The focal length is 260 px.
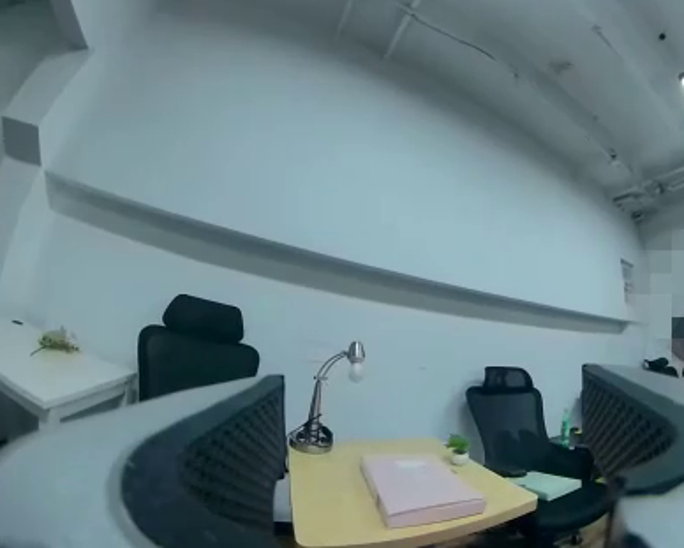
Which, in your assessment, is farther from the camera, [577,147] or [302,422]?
[577,147]

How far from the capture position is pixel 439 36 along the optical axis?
53.49 inches

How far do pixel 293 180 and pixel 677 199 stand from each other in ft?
14.93

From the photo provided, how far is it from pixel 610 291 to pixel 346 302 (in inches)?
103.08

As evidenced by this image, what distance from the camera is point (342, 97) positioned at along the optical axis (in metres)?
1.47

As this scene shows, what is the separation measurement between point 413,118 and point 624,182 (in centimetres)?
276.4

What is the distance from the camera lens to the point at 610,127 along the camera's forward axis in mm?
1452

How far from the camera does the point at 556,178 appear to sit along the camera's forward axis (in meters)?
1.83

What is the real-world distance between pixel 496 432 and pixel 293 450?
1.07 metres

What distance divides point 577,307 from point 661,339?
77.84 inches

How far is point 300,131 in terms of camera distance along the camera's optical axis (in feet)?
4.54

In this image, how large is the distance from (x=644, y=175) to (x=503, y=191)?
242.6cm

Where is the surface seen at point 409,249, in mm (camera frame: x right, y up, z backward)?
(359, 132, -1398)

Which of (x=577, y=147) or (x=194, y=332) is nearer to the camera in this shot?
(x=194, y=332)

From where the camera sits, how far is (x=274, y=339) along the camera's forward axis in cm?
134.5

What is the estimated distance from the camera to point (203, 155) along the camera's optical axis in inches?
49.66

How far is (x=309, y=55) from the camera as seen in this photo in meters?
1.47

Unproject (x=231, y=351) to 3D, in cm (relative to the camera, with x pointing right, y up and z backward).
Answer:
(-49.9, -34.3, -121.8)

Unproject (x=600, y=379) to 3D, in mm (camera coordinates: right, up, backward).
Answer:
(93, -45, -67)

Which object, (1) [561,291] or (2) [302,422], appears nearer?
(2) [302,422]

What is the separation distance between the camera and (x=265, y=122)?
4.432 feet
